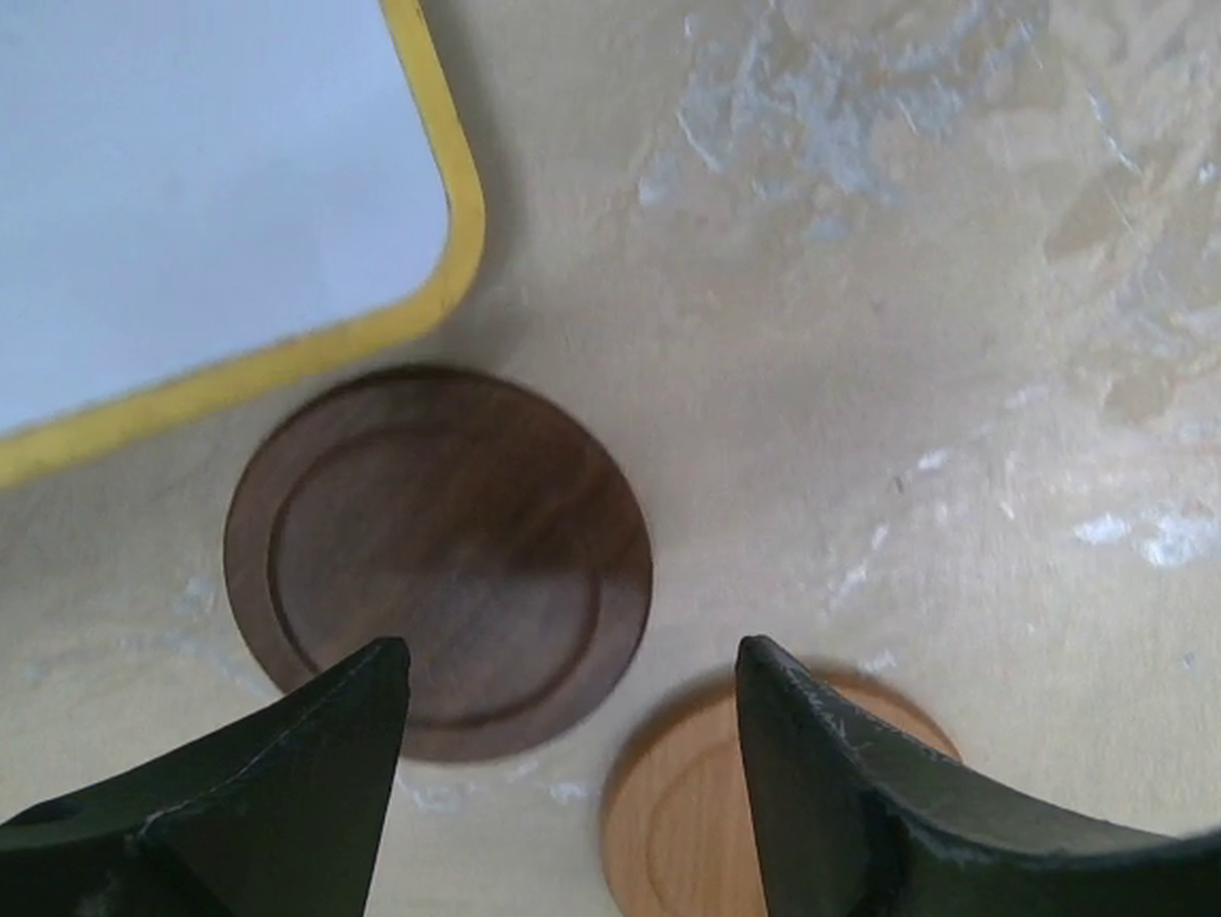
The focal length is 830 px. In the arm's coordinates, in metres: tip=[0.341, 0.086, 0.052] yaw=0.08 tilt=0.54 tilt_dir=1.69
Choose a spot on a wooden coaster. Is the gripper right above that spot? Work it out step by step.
Wooden coaster: pixel (679, 852)
Spot straight below the gripper: (580, 595)
Error right in the image ≈ 0.024 m
Error up in the image ≈ -0.068 m
Image right, in the arm's axes = (cos(yaw), sin(yaw)) = (cos(0.08), sin(0.08)) = (0.997, 0.080)
Image up, in the arm's axes = (-sin(yaw), cos(yaw)) = (-0.080, 0.997)
Move = error right × image right + error up × image up = 0.024 × (0.997, 0.080) + (-0.068) × (-0.080, 0.997) = (0.029, -0.066) m
Goal = tip + move = (0.341, 0.086) + (0.029, -0.066) = (0.370, 0.020) m
Length of the move = √(0.029² + (-0.066)²) = 0.072 m
Lined up (within 0.02 m)? 0.072 ≥ 0.02, so no
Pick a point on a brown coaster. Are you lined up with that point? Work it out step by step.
Brown coaster: pixel (432, 509)
Spot straight below the gripper: (580, 595)
Error right in the image ≈ -0.031 m
Error up in the image ≈ 0.020 m
Image right, in the arm's axes = (cos(yaw), sin(yaw)) = (cos(0.08), sin(0.08)) = (0.997, 0.080)
Image up, in the arm's axes = (-sin(yaw), cos(yaw)) = (-0.080, 0.997)
Move = error right × image right + error up × image up = -0.031 × (0.997, 0.080) + 0.020 × (-0.080, 0.997) = (-0.033, 0.017) m
Goal = tip + move = (0.341, 0.086) + (-0.033, 0.017) = (0.308, 0.103) m
Length of the move = √((-0.033)² + 0.017²) = 0.037 m
Lined up (within 0.02 m)? 0.037 ≥ 0.02, so no
